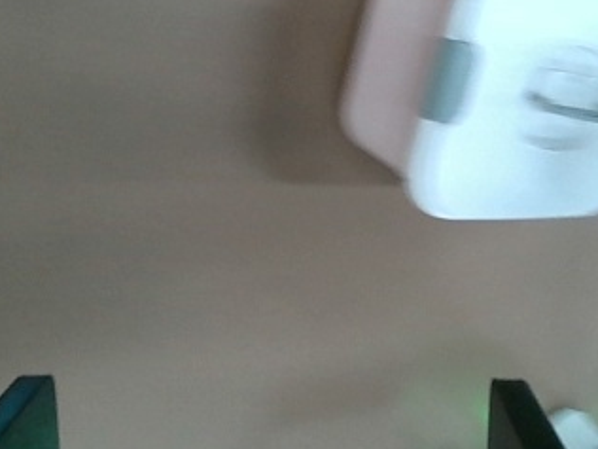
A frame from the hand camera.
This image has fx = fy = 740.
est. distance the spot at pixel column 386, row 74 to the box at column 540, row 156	6.4 in.
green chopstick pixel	No green chopstick in view.
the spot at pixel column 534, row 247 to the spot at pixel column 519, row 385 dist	35.3 in.
